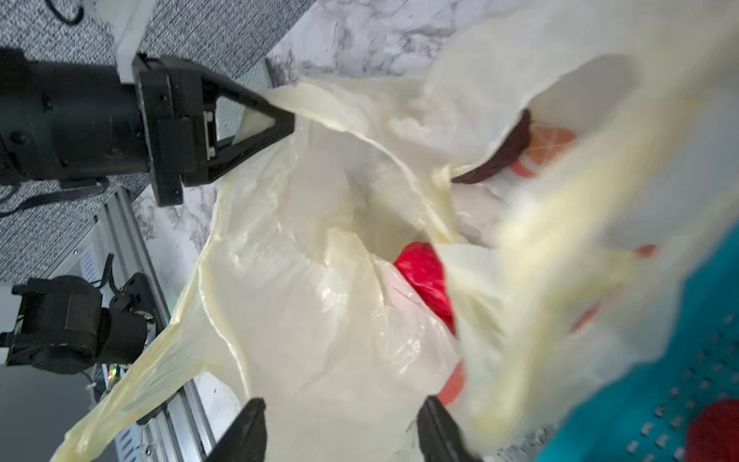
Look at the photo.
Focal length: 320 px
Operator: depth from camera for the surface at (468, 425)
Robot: 111 millimeters
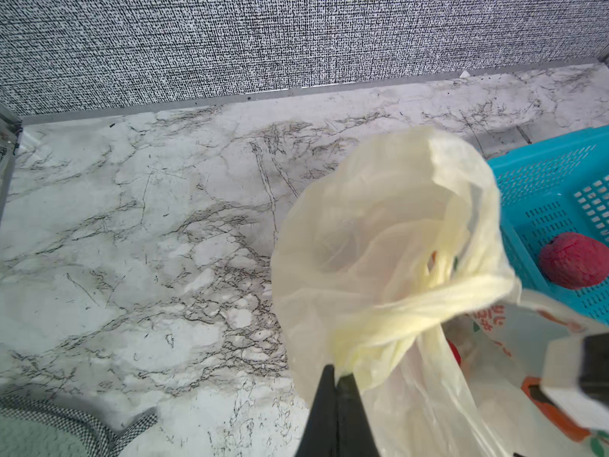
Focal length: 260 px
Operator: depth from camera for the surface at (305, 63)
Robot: 452 millimeters
